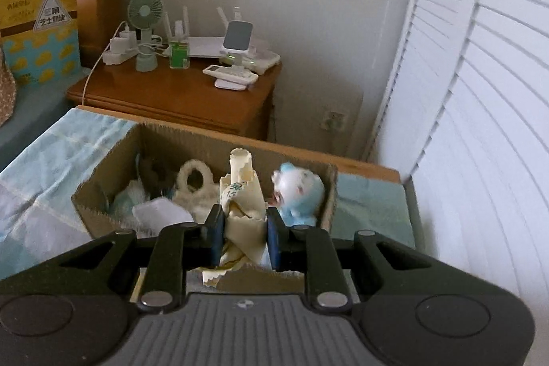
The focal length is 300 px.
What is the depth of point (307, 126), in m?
1.002
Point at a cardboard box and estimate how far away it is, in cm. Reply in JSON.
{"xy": [174, 145], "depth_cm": 33.3}
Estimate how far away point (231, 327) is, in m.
0.049
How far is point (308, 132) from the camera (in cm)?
100.9
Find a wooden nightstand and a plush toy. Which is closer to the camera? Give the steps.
Wooden nightstand: pixel (185, 96), depth ~ 65.1 cm
Plush toy: pixel (298, 190), depth ~ 27.1 cm
Compare the depths: 27.1 < 65.1
Closer to the camera: plush toy
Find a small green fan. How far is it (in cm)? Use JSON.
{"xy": [143, 10], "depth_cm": 67.9}
